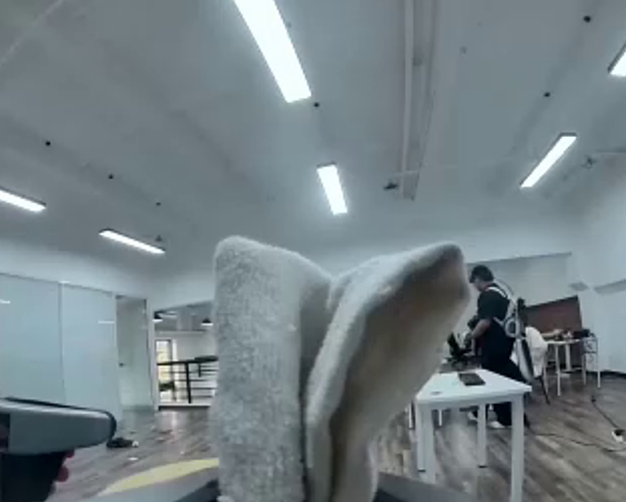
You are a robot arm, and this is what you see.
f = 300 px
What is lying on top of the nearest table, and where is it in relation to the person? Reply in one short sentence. A dark, flat object lies on the table, next to the standing person.
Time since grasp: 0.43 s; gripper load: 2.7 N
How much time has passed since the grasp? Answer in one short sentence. It has been 0.43 s since the grasp.
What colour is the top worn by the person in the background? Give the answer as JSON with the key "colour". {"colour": "black"}
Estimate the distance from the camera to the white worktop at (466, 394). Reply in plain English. The white worktop at (466, 394) sits 1.39 m from the camera.
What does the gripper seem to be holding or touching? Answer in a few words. A fluffy, folded cloth
